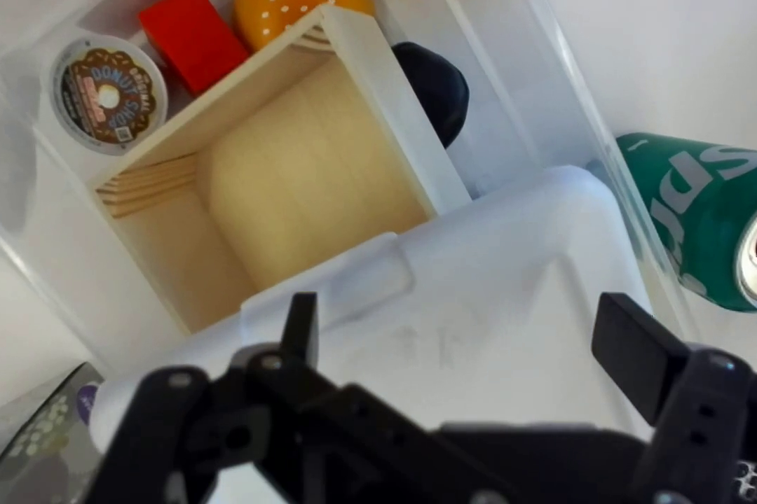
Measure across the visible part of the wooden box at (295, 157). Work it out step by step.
Real size ≈ 13.7 cm
Edges: (127, 247), (414, 94)
Size in the image = √((414 − 127)² + (247 − 94)²) = 325 px
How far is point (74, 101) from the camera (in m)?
0.216
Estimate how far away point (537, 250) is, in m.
0.165
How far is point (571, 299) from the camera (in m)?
0.170
